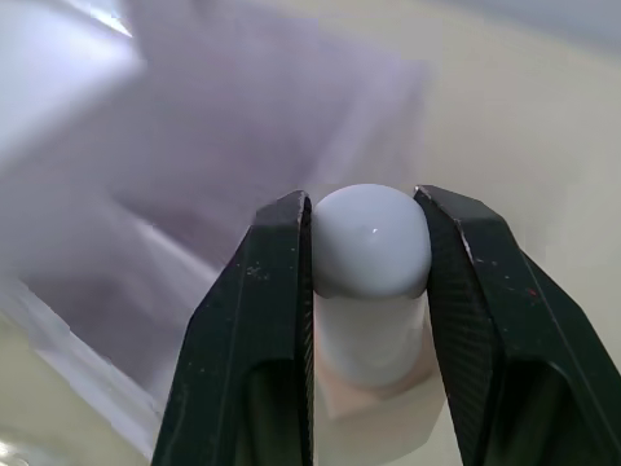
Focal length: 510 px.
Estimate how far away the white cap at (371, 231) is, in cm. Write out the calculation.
Physical span ≈ 2.0 cm
Edges: (371, 184), (371, 298)
Span in the image = 298 − 184 = 114 px
Depth = focal length × physical span / span in the image = 510 × 2.0 / 114 = 8.9 cm
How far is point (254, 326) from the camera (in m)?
0.061
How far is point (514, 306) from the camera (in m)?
0.062
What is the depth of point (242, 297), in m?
0.065
